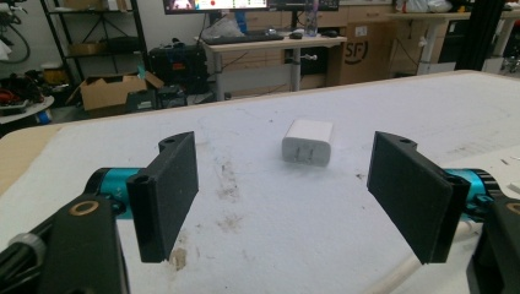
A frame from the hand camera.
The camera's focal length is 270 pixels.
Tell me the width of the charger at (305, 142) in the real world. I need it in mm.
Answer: Approx. 45mm
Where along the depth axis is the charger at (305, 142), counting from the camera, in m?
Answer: Approx. 0.254m
